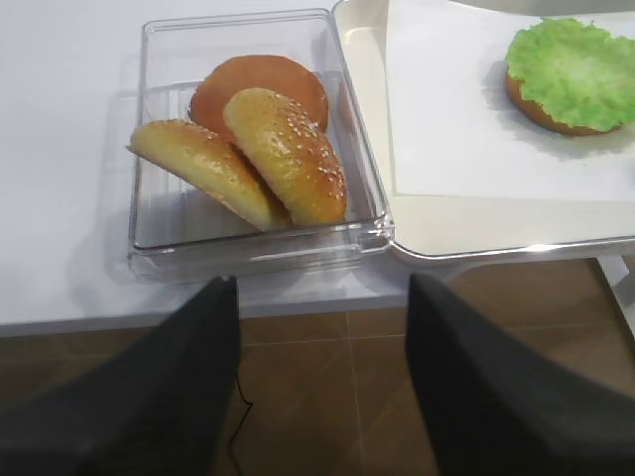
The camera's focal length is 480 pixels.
Question: depth from camera for pixel 516,84
(Unit: millimetres) No need to be exact. Format: JSON
Answer: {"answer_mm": 347}

Question: Give me the range from the camera to pixel 433,376. (Unit: millimetres) No need to be exact. Format: JSON
Answer: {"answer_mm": 100}

Question: Pixel 548,45 and pixel 433,376: distance? (Unit: millimetres) No need to be exact. Format: JSON
Answer: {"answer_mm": 338}

Question: Along the viewing direction, how far away is pixel 586,197? (Unit: millimetres) No need to be exact. Format: JSON
Answer: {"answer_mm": 317}

Question: i need the depth for pixel 254,132
(Unit: millimetres) No need to be exact. Format: JSON
Answer: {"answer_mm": 223}

Question: Let me know whether pixel 104,139 is farther from the camera than 730 mm. Format: JSON
Answer: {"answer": false}

